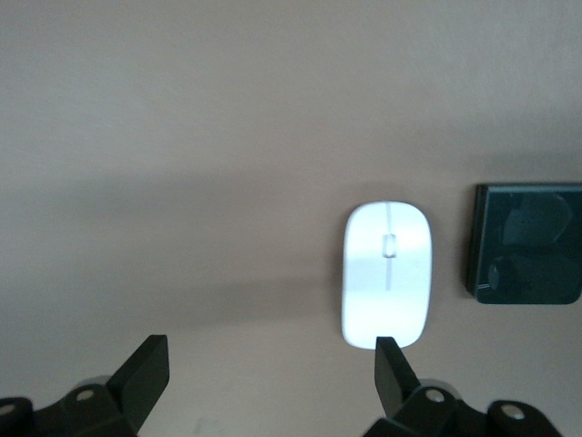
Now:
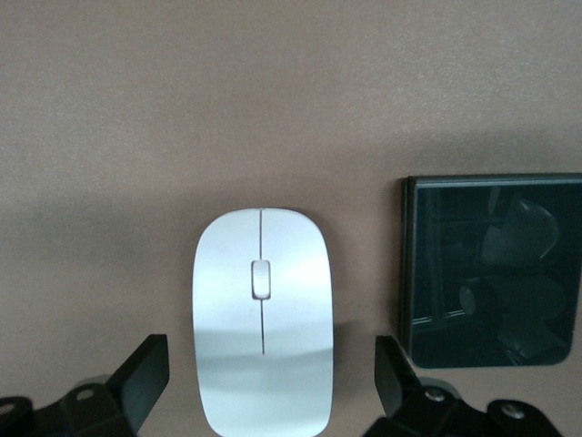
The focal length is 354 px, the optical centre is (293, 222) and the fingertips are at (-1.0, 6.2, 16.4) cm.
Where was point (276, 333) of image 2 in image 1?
[396, 278]
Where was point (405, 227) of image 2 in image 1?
[477, 215]
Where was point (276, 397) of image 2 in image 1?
[393, 315]
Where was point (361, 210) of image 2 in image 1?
[449, 203]
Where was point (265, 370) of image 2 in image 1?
[388, 299]
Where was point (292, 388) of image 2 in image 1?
[403, 310]
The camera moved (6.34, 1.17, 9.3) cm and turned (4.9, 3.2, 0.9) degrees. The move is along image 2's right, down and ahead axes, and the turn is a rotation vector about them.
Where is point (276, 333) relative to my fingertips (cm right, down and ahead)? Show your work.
Same point in image 1: (396, 278)
Lens distortion: small
Corrected for the turn = (396, 278) rotated by (-4.9, -3.2, -0.9) degrees = (378, 307)
Parallax in x = 378 - 276 = 102 px
Pixels from centre = 378 - 293 = 85 px
Depth = (focal length × move right - pixels from centre × move ahead) / parallax = (354 × 6.34 - 85 × 9.3) / 102 = (2244.36 - 790.5) / 102 = 1453.86 / 102 = 14.3 cm
Right of the camera = (x - centre x) × depth / focal length = (276 - 293) × 14.3 / 354 = -0.7 cm
Down from the camera = (y - centre y) × depth / focal length = (333 - 222) × 14.3 / 354 = 4.5 cm
From the fingertips = (right, down, depth) - fingertips = (-0.7, 4.5, 14.3) - (-1.0, 6.2, 16.4) = (0.3, -1.7, -2.1) cm
Would closing now pinch that exact spot? no
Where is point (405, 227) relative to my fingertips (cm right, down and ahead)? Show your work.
Same point in image 1: (477, 215)
Lens distortion: small
Corrected for the turn = (477, 215) rotated by (-4.9, -3.2, -0.9) degrees = (453, 242)
Parallax in x = 453 - 405 = 48 px
Pixels from centre = 453 - 293 = 160 px
Depth = (focal length × move right - pixels from centre × move ahead) / parallax = (354 × 6.34 - 160 × 9.3) / 48 = (2244.36 - 1488) / 48 = 756.36 / 48 = 15.8 cm
Right of the camera = (x - centre x) × depth / focal length = (405 - 293) × 15.8 / 354 = 5.0 cm
Down from the camera = (y - centre y) × depth / focal length = (227 - 222) × 15.8 / 354 = 0.2 cm
From the fingertips = (right, down, depth) - fingertips = (5.0, 0.2, 15.8) - (-1.0, 6.2, 16.4) = (6.0, -6.0, -0.6) cm
Would closing now pinch that exact spot? no
